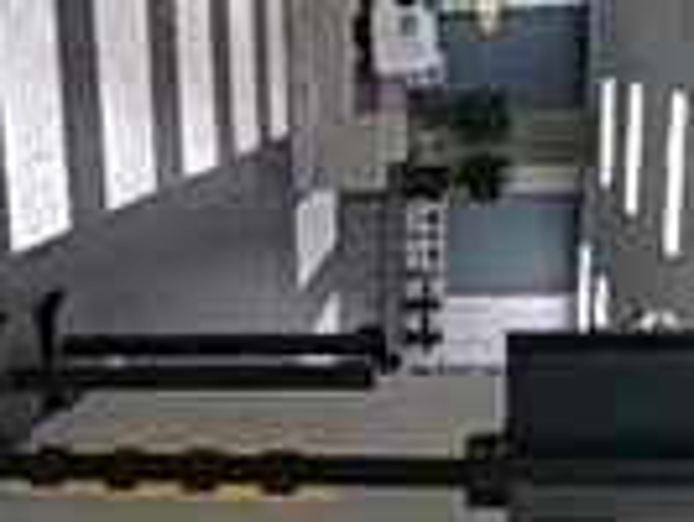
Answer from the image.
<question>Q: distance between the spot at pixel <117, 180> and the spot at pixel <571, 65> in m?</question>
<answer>8.79 meters</answer>
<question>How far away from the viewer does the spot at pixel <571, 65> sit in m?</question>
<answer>11.62 meters</answer>
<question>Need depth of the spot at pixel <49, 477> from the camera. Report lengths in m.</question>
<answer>1.85 meters</answer>
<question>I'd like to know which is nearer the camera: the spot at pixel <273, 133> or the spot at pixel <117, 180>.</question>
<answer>The spot at pixel <117, 180></answer>
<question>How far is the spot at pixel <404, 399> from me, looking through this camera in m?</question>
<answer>3.02 meters</answer>
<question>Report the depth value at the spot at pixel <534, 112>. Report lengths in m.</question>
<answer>11.70 meters</answer>
